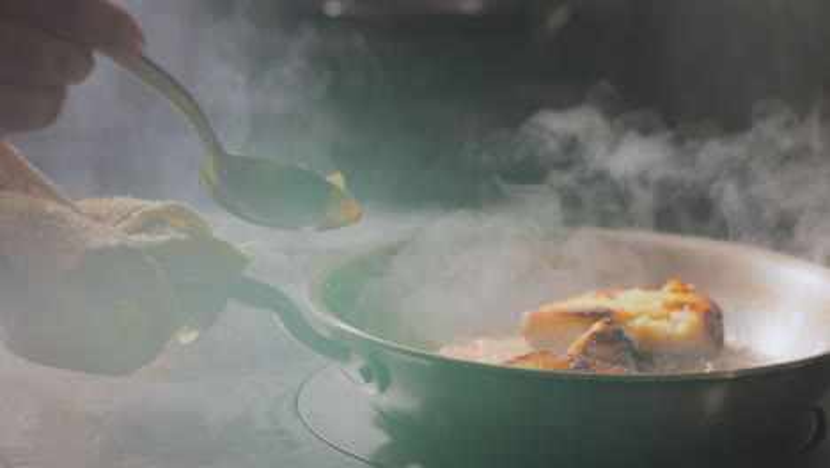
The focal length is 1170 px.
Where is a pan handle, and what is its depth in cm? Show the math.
Position in the image: (288, 316)
Edges: (234, 280), (348, 360)
Size in the image = √((348 − 234)² + (360 − 280)²) = 139 px
True size ≈ 6.4 cm
Distance from the camera = focal length × true size / size in the image = 1170 × 6.4 / 139 = 53.9 cm
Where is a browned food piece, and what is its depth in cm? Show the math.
Position in the image: (635, 318)
Edges: (522, 319), (722, 321)
Size in the image = √((722 − 522)² + (321 − 319)²) = 200 px
True size ≈ 11.0 cm
Distance from the camera = focal length × true size / size in the image = 1170 × 11.0 / 200 = 64.3 cm
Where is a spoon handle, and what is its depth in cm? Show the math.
Position in the image: (174, 98)
Edges: (110, 57), (226, 153)
Size in the image = √((226 − 110)² + (153 − 57)²) = 151 px
True size ≈ 6.9 cm
Distance from the camera = focal length × true size / size in the image = 1170 × 6.9 / 151 = 53.5 cm
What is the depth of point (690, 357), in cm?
64.0
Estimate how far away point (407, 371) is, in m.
0.516
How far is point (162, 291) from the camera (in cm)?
52.5
